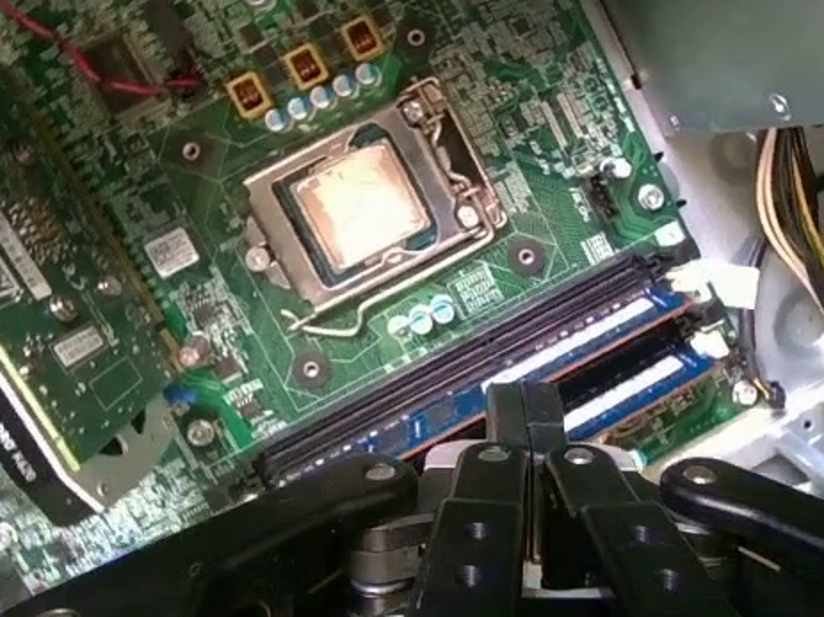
Question: Give your best guess for how wide the cpu socket is. Answer in a sentence.
Answer: The physical width of the cpu socket comes out to 5.2 cm.

Question: The cpu socket is how far from the camera? Answer in a sentence.
Answer: The cpu socket sits 21.1 cm from the camera.

Question: i need the depth for the motherboard
Answer in a sentence.
Answer: The range from the camera to the motherboard is 20.8 cm.

Question: Length of the cpu socket? Answer in a sentence.
Answer: The longest measurement of the cpu socket is around 7.2 cm.

